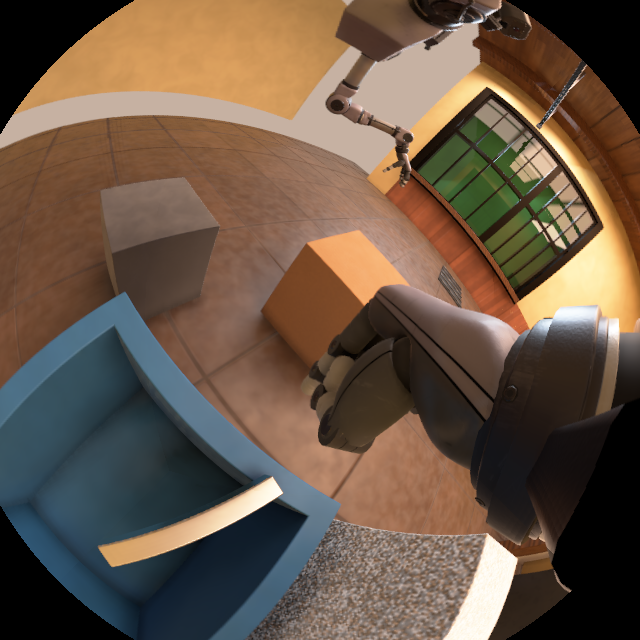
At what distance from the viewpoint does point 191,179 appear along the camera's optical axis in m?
0.707

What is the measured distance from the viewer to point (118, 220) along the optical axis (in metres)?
0.228

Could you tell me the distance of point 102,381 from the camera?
17.2 centimetres

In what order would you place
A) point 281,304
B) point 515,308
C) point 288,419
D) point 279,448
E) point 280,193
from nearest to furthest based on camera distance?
point 279,448
point 288,419
point 281,304
point 280,193
point 515,308

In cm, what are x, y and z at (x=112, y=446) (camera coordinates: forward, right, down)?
(21.2, -34.7, 21.2)

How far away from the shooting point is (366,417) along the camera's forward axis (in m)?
0.077

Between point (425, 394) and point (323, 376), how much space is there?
0.102 m

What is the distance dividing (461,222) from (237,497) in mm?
3232

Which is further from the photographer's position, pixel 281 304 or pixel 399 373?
pixel 281 304

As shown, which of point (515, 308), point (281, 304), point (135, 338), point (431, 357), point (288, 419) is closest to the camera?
point (431, 357)

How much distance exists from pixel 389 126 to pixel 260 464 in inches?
41.54

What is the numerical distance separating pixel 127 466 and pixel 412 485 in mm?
749

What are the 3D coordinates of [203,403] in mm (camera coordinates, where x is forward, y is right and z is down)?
(169, -103, 74)

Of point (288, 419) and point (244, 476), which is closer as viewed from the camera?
point (244, 476)

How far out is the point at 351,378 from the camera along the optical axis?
0.272 ft

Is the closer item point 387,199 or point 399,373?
point 399,373

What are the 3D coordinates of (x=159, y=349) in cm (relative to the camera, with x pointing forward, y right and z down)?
(16.8, -14.8, 2.7)

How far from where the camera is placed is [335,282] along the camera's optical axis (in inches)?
16.54

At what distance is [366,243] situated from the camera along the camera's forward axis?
1.921 ft

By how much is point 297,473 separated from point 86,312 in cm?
59.1

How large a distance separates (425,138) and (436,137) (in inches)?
6.60

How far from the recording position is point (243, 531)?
0.185 meters

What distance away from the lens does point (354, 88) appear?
481 mm
